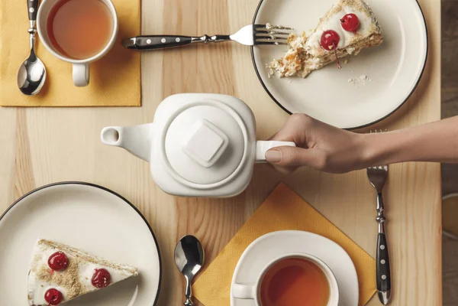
I need the actual distance from the teapot lid @ 205,144 to the fork with black handle @ 240,37, not the on-screen one. Use a full sentence. Answer: The 3D distance between the teapot lid @ 205,144 and the fork with black handle @ 240,37 comes to 21.6 cm.
I need the actual distance from the white teapot @ 197,144 to pixel 88,34, not the on-screen one. Use a full sentence. Answer: The 3D distance between the white teapot @ 197,144 and pixel 88,34 comes to 24.6 cm.
I need the actual distance from pixel 180,100 to pixel 378,15, not the on-screen one. Tell me briefly. Answer: The 3D distance between pixel 180,100 and pixel 378,15 comes to 30.0 cm.
Looking at this photo, what's the depth of the white teapot @ 197,144? Use a full sentence. Answer: Looking through the camera, the white teapot @ 197,144 is about 66.7 cm away.
How far from the camera would you say the fork with black handle @ 240,37 is? Use a full sentence. Answer: The image puts the fork with black handle @ 240,37 at a depth of 83.0 cm.
What's the depth to the teapot lid @ 205,144? Use a full sentence. Answer: By my estimate, the teapot lid @ 205,144 is 66.7 cm from the camera.
